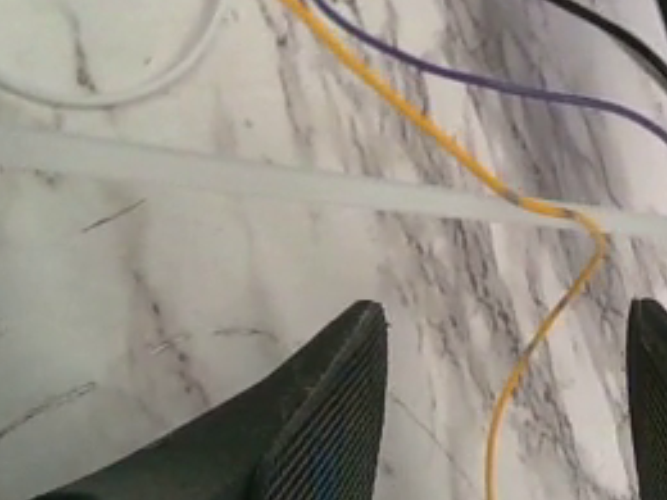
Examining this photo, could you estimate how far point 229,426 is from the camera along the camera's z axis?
99 millimetres

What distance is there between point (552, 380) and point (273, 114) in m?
0.115

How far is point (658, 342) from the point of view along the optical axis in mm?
120

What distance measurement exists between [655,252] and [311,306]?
181 millimetres

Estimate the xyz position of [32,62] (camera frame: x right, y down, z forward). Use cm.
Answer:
(-4.5, -2.8, 16.1)

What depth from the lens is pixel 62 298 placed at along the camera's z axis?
15.9cm

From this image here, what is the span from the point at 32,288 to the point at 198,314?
31 millimetres

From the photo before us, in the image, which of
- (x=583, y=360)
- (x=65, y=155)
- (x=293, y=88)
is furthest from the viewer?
(x=583, y=360)

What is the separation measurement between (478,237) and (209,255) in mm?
90

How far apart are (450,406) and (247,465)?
0.479 feet

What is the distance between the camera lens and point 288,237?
198 mm

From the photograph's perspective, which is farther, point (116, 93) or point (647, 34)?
point (647, 34)

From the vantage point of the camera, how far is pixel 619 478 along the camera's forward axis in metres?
0.289

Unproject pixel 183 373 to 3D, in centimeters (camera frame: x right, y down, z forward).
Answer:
(-2.4, 2.0, 17.3)

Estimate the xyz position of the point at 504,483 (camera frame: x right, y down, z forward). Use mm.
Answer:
(41, 56, 241)

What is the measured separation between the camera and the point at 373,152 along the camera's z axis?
0.223 m

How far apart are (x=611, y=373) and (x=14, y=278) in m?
0.195

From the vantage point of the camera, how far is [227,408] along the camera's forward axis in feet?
0.344

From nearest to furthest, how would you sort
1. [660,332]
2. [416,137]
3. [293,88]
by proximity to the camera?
1. [660,332]
2. [293,88]
3. [416,137]

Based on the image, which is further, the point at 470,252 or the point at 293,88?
the point at 470,252

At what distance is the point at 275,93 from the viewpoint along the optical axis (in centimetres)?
20.3

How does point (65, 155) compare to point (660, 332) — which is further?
point (65, 155)

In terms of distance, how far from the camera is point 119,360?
0.539 feet
